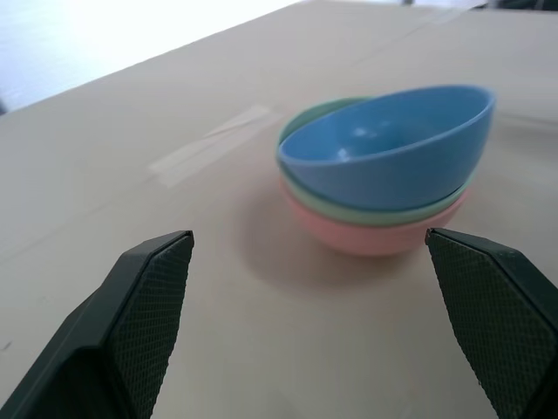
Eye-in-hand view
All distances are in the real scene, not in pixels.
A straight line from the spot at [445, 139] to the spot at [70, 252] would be 0.318 meters long.
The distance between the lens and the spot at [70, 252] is 0.312 meters.
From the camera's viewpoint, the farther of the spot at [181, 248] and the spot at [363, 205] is the spot at [363, 205].
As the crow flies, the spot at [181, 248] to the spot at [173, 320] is 0.018 meters.
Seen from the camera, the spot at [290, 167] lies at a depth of 0.211 meters.
